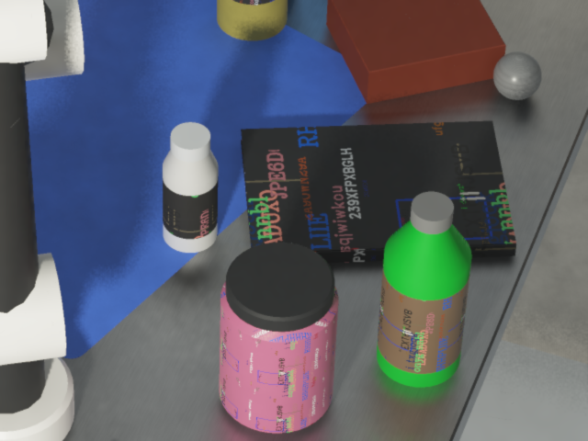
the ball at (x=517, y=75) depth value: 2.18 metres
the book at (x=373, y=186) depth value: 2.11 metres
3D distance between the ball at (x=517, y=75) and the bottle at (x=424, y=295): 0.33 metres
